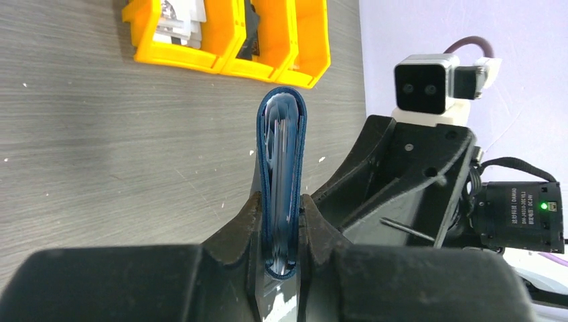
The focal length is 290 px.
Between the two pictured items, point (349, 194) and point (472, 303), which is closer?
point (472, 303)

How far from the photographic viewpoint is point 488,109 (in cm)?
72.3

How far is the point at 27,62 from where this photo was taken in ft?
0.900

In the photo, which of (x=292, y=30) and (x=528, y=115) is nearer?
(x=292, y=30)

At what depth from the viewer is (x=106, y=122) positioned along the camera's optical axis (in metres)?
0.327

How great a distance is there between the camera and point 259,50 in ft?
1.659

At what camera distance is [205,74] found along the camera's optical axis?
434 mm

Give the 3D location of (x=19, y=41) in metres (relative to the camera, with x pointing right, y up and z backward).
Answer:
(-0.249, 0.114, -0.270)

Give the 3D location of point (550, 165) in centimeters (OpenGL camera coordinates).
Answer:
(62.1, -0.6, -66.6)

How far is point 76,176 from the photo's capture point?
304 mm

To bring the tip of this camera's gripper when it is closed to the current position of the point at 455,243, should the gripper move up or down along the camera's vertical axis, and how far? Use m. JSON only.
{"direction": "down", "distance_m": 0.057}

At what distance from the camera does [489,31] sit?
70.1 centimetres

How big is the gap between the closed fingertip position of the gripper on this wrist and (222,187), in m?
0.321

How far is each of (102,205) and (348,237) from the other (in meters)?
0.294

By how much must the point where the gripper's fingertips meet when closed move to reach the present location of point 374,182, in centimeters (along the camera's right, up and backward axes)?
(6.8, 0.3, -6.0)

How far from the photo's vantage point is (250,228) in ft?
0.309

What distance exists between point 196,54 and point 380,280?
1.283 ft

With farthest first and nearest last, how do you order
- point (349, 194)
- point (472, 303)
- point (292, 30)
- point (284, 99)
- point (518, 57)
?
point (518, 57), point (292, 30), point (349, 194), point (284, 99), point (472, 303)

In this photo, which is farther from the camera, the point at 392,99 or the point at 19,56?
the point at 392,99

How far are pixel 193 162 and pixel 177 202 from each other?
0.061m

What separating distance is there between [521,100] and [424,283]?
86.7 cm

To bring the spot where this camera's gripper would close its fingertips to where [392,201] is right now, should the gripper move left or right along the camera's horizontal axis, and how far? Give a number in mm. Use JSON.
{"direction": "right", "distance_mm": 66}

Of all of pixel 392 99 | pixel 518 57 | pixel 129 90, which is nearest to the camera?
pixel 129 90

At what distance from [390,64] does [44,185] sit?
0.854 meters

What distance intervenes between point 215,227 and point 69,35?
29.8 cm

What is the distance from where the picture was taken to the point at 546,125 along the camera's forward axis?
2.171 ft

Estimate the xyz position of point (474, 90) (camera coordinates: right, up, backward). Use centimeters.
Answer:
(14.0, 5.3, -21.0)
